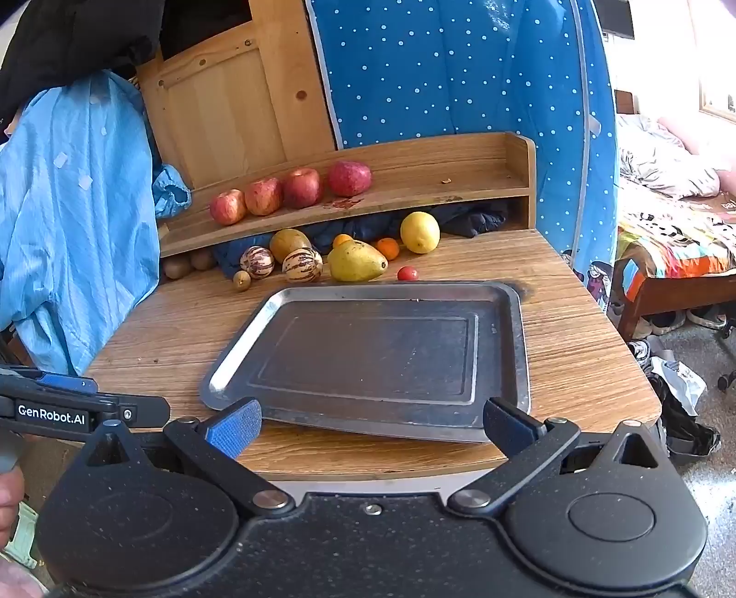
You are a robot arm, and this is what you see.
Which would leave more of the scene visible when the robot holds it up to its camera, the lemon or the empty steel tray at [515, 350]?
the lemon
Which of the lemon or the empty steel tray at [515, 350] would throw a shadow covering more area if both stood equally far from a single light?
the empty steel tray
